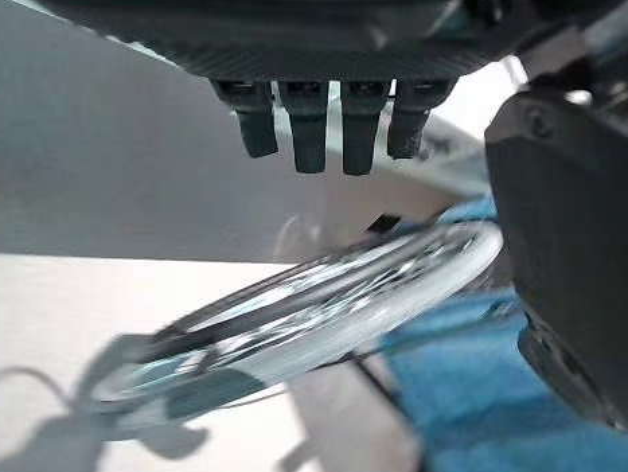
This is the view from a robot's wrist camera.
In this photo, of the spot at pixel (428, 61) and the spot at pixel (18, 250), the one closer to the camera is the spot at pixel (428, 61).
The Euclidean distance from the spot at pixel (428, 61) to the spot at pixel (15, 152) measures 0.657 m.
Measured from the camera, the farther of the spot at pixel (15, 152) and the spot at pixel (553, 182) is the spot at pixel (15, 152).
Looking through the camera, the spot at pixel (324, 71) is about 0.078 m away.
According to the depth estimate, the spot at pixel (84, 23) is 0.063 m from the camera.
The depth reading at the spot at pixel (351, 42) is 0.061 m.
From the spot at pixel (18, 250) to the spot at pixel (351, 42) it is 0.617 m.
